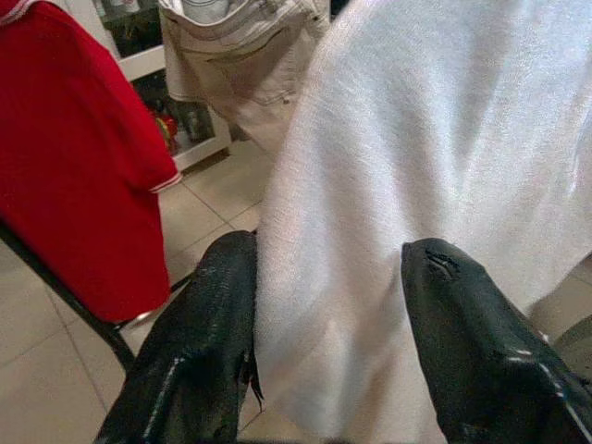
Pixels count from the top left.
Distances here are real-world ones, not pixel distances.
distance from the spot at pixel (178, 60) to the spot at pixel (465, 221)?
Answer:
74.4 centimeters.
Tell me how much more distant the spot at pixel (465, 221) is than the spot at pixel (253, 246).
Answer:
3.6 centimeters.
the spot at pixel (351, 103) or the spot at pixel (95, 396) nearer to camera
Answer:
The spot at pixel (351, 103).
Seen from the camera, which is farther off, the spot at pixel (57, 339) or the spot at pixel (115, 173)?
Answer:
The spot at pixel (57, 339).
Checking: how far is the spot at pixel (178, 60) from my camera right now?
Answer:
72.6 centimeters.
